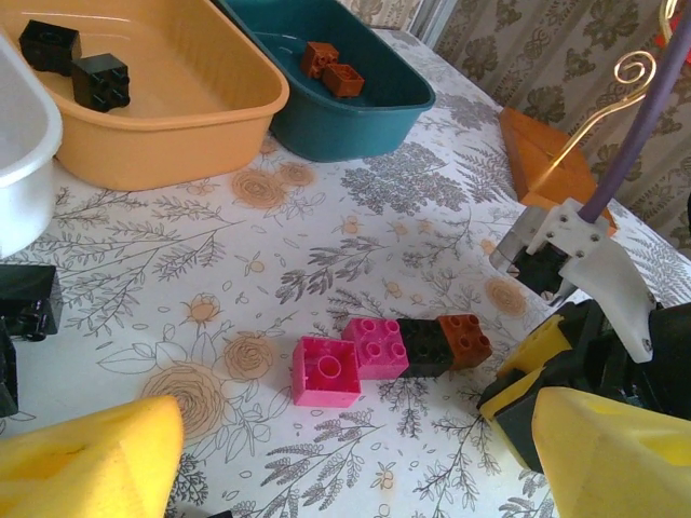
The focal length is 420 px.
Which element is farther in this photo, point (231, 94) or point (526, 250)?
point (231, 94)

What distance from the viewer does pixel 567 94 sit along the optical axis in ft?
2.077

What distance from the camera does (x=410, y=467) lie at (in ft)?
0.744

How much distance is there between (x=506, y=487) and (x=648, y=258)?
1.285ft

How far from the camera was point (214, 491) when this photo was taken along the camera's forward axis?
18.7 centimetres

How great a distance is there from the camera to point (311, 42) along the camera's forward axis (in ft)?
1.496

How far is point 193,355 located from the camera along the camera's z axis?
223 millimetres

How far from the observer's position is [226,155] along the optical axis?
0.299 metres

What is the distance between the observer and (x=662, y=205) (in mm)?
583

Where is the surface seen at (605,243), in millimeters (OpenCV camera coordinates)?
(120, -8, 196)

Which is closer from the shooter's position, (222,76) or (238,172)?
(238,172)

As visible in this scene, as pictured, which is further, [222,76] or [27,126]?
[222,76]

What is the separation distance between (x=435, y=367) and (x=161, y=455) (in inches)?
7.73

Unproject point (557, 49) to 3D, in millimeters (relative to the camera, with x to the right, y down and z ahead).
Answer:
(312, -316, 624)

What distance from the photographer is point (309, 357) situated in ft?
0.742

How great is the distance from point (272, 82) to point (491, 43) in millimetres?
524

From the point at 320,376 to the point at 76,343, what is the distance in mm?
121

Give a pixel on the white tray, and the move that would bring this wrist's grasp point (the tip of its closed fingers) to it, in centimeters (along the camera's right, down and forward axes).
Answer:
(24, 173), offset (-14.0, -7.1, 8.4)
